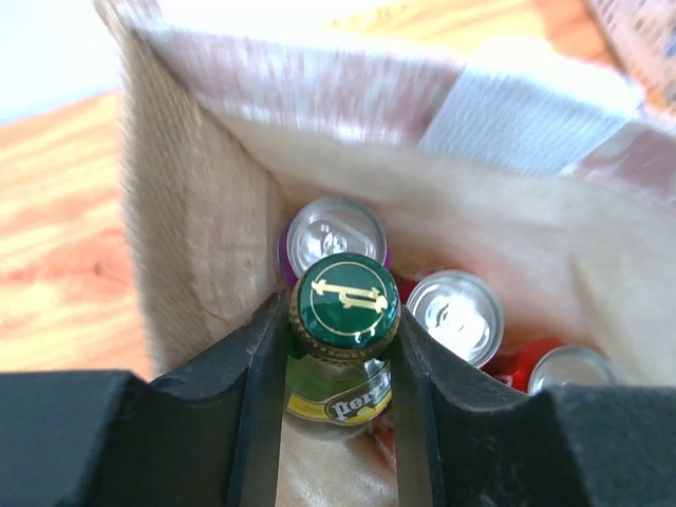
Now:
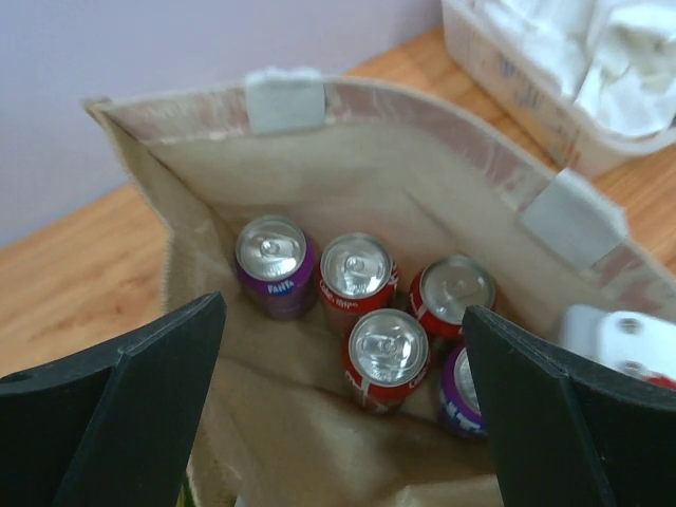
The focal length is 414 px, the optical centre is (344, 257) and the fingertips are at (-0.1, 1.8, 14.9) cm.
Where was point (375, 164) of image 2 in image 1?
[565, 225]
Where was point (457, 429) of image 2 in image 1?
out of view
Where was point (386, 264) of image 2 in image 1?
[494, 332]
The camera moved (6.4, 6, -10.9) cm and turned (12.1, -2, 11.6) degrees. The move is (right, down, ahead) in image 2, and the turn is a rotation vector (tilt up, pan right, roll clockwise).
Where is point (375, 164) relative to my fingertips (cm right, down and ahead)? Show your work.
Match in image 1: (565, 225)
Lens distortion: small
With the camera's turn undone = (565, 225) rotated by (-12.1, 2, -11.6) degrees = (580, 266)
Parallax in x = 580 − 375 = 205 px
Pixels from centre = 580 − 344 = 236 px
Depth = (focal length × move right − pixels from centre × move ahead) / parallax = (414 × 6.4 − 236 × (-10.9)) / 205 = (2649.6 − (-2572.4)) / 205 = 5222 / 205 = 25.5 cm
Right of the camera = (x − centre x) × depth / focal length = (375 − 344) × 25.5 / 414 = 1.9 cm
Down from the camera = (y − centre y) × depth / focal length = (164 − 257) × 25.5 / 414 = -5.7 cm
Offset = (right, down, depth) − fingertips = (1.9, -5.7, 25.5) − (-0.1, 1.8, 14.9) = (2.0, -7.5, 10.6) cm
Between the fingers? no
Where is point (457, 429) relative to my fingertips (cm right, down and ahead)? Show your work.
Match in image 1: out of view, so can't triangulate
Estimated depth ≈ 29.4 cm
Right of the camera = (x − centre x) × depth / focal length = (457 − 344) × 29.4 / 414 = 8.0 cm
Down from the camera = (y − centre y) × depth / focal length = (429 − 257) × 29.4 / 414 = 12.2 cm
Offset = (right, down, depth) − fingertips = (8.0, 12.2, 29.4) − (-0.1, 1.8, 14.9) = (8.1, 10.4, 14.5) cm
Between the fingers? no
